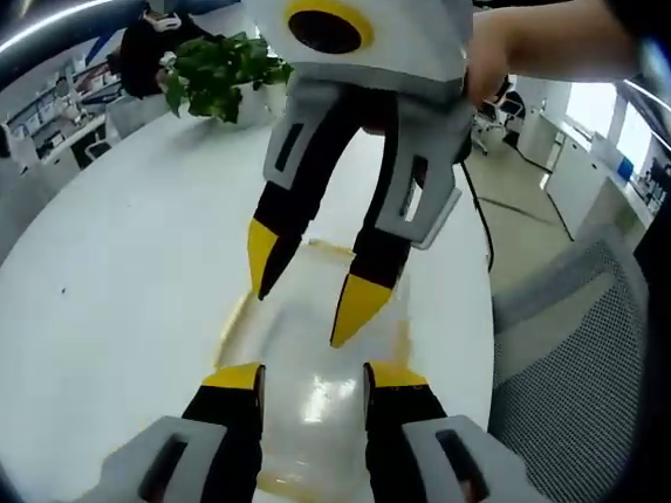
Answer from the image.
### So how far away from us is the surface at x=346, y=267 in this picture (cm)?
28.4 centimetres

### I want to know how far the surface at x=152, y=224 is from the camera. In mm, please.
329 millimetres

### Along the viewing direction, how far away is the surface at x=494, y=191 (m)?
1.795 metres

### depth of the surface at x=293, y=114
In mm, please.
117 millimetres

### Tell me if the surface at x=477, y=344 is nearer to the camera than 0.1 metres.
No

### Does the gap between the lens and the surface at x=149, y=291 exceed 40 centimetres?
No

